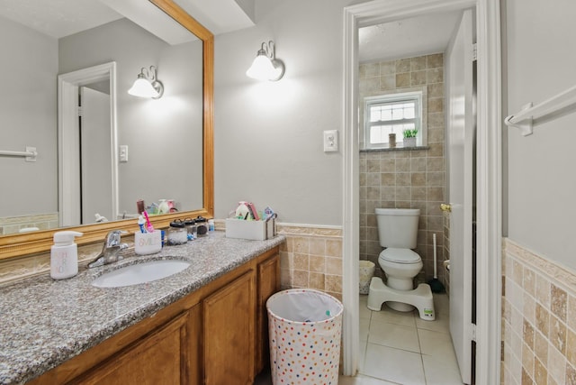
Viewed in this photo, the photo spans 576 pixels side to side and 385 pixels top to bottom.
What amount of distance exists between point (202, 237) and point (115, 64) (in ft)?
3.23

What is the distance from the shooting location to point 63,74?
1026 mm

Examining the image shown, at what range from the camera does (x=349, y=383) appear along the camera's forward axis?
1.43 m

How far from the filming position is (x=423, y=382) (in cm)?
144

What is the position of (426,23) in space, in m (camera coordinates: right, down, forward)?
(1.10, -1.34, 2.05)

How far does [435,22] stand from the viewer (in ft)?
6.65

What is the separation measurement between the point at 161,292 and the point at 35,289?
39 centimetres

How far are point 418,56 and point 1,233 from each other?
323 centimetres

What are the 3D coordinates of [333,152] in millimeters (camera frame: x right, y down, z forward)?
(259, -226, 1474)

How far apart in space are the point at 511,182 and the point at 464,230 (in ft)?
1.15

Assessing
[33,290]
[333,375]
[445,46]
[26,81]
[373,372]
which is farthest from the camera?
[445,46]

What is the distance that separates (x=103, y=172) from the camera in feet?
4.01

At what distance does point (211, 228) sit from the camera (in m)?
1.71

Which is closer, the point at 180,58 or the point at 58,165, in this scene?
the point at 58,165

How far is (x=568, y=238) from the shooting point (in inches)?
29.5

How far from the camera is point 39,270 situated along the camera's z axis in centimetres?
91

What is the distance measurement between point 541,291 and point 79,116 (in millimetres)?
1906

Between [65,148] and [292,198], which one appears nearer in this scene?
[65,148]

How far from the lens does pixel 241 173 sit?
1.70 m

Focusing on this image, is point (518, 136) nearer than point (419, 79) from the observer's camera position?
Yes

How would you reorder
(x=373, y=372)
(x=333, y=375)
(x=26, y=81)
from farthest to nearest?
(x=373, y=372), (x=333, y=375), (x=26, y=81)

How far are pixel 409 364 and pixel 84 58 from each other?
2344mm

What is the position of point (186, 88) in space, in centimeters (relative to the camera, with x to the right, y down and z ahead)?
(-65, -67, 167)
